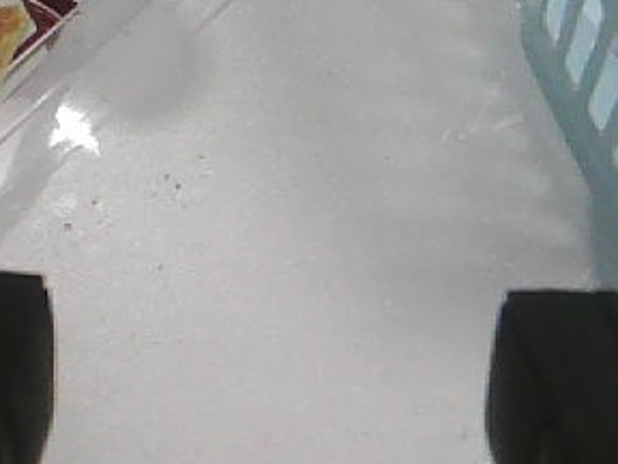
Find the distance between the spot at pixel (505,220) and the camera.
about 379 millimetres
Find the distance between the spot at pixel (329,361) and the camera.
about 356 millimetres
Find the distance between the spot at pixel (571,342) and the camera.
about 104 millimetres
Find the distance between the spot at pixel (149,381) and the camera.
about 351 millimetres
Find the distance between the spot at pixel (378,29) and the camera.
about 411 millimetres
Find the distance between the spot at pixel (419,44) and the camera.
about 408 millimetres
